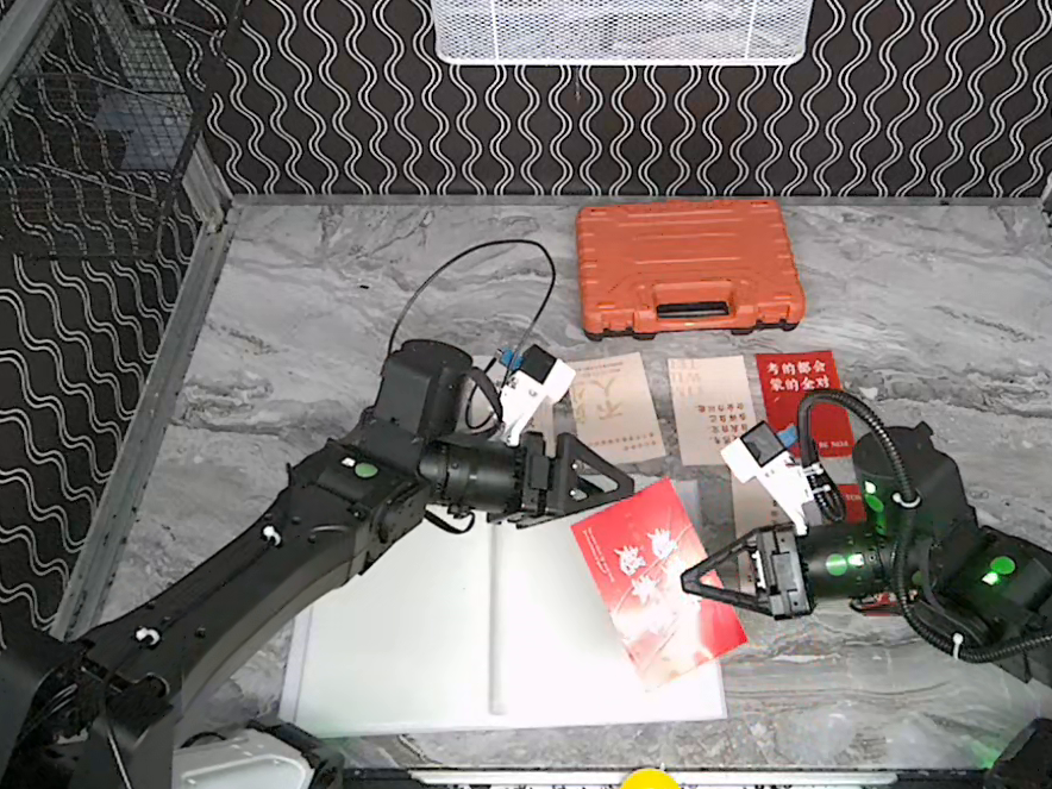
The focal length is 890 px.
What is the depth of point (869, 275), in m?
1.16
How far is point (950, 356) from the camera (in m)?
1.07
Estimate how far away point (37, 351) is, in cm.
88.3
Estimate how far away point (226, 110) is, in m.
1.16
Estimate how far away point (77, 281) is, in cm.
96.1
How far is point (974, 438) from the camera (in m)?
1.01
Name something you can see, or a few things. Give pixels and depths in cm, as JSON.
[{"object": "black wire mesh basket", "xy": [83, 139], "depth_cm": 95.8}, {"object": "orange plastic tool case", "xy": [664, 270], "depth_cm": 110.4}]
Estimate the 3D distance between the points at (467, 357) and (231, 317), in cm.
54.3
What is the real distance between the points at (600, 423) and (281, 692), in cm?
41.8
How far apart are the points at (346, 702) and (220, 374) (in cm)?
42.4
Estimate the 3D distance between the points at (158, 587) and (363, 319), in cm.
37.3
